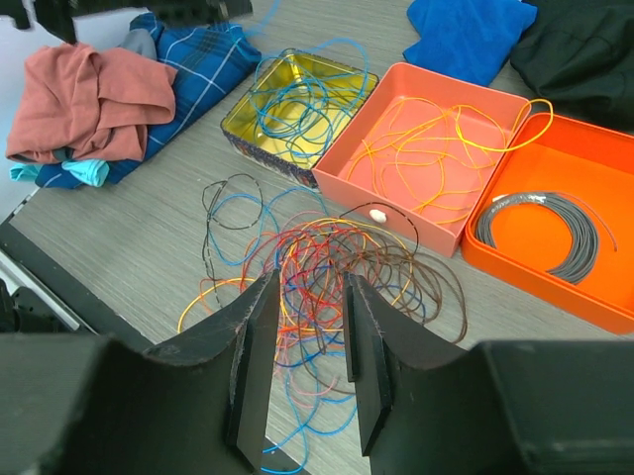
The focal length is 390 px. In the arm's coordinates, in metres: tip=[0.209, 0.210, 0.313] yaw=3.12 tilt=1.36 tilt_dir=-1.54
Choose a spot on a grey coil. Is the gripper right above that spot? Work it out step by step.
Grey coil: at (578, 264)
Going straight down, the gripper lands at: (383, 382)
Error right in the picture ≈ 0.210 m
Error up in the picture ≈ 0.109 m
Picture right, in the arm's axes = (cos(yaw), sin(yaw)) = (cos(3.12), sin(3.12)) = (-1.000, 0.022)
Picture up, in the arm's axes = (-sin(yaw), cos(yaw)) = (-0.022, -1.000)
Move = error right * picture right + error up * picture up = 0.210 * (-1.000, 0.022) + 0.109 * (-0.022, -1.000) = (-0.212, -0.104) m
Target = tip + move = (0.209, 0.210) + (-0.212, -0.104) = (-0.003, 0.106) m
Distance to move = sqrt((-0.212)^2 + (-0.104)^2) = 0.236 m
Lined up (within 0.02 m)? 0.236 >= 0.02, so no
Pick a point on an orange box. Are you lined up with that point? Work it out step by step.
Orange box: at (403, 175)
Going straight down, the gripper lands at: (383, 382)
Error right in the picture ≈ 0.044 m
Error up in the picture ≈ 0.250 m
Picture right, in the arm's axes = (cos(yaw), sin(yaw)) = (cos(3.12), sin(3.12)) = (-1.000, 0.022)
Picture up, in the arm's axes = (-sin(yaw), cos(yaw)) = (-0.022, -1.000)
Move = error right * picture right + error up * picture up = 0.044 * (-1.000, 0.022) + 0.250 * (-0.022, -1.000) = (-0.049, -0.249) m
Target = tip + move = (0.209, 0.210) + (-0.049, -0.249) = (0.160, -0.039) m
Distance to move = sqrt((-0.049)^2 + (-0.249)^2) = 0.254 m
Lined up (within 0.02 m)? 0.254 >= 0.02, so no
